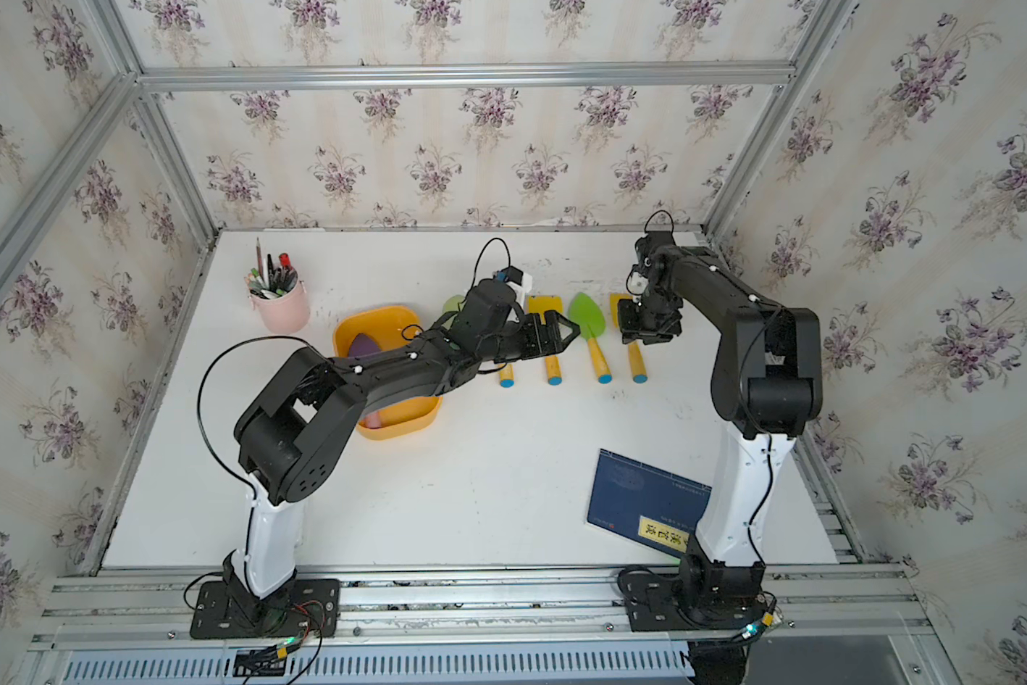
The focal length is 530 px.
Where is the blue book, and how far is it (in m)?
(660, 508), 0.836 m
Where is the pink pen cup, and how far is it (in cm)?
(276, 292), 95.8 cm
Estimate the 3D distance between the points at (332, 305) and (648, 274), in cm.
61.9
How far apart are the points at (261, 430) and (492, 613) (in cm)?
46.7
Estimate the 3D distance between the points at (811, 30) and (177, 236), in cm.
128.0
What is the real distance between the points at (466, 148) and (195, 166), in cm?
57.9
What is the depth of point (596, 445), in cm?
91.1
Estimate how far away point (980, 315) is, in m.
0.70
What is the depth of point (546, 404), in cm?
96.4
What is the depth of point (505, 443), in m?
0.92
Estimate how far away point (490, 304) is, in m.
0.70
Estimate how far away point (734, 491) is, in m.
0.61
